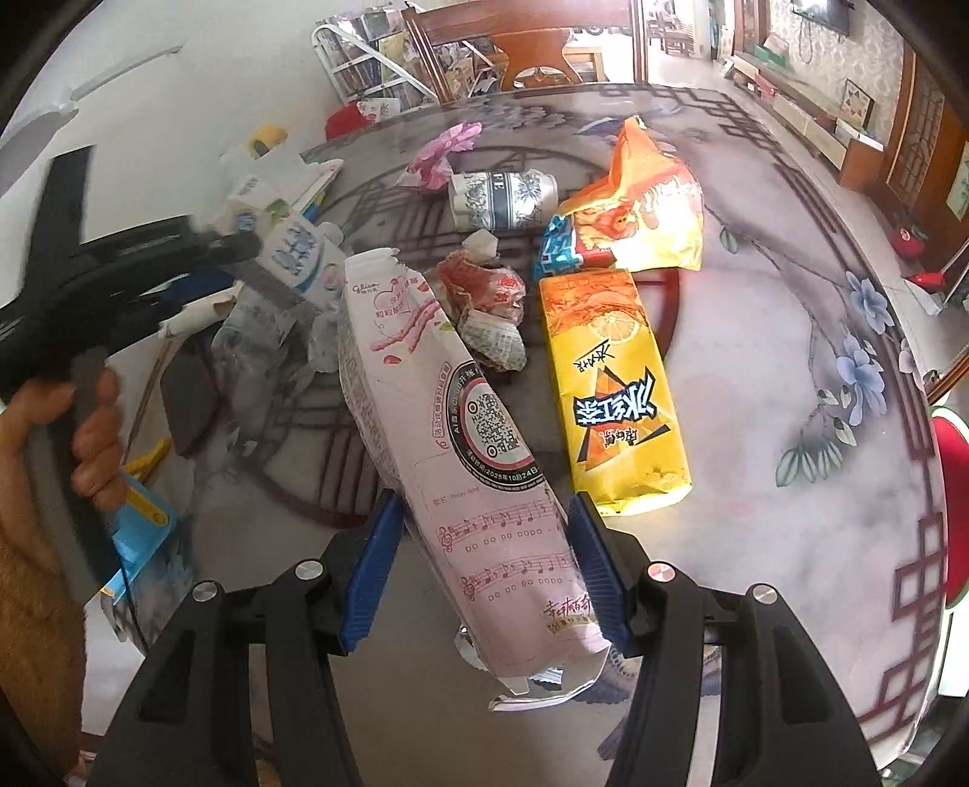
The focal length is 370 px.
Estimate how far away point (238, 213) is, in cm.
16.9
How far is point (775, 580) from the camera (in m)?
0.138
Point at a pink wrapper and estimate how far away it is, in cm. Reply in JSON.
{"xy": [443, 152], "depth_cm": 33.5}
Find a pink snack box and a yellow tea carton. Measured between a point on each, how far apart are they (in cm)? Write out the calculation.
Pink snack box: at (449, 448), depth: about 11.4 cm
Yellow tea carton: at (612, 388), depth: about 17.1 cm
Difference in the image plane: about 7.5 cm
Depth difference = 17.1 - 11.4 = 5.7 cm
Total distance = sqrt(difference in the image plane^2 + depth difference^2) = sqrt(7.5^2 + 5.7^2) = 9.4 cm
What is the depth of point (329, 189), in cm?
42.7
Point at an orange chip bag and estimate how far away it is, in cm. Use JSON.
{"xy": [636, 212], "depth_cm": 19.5}
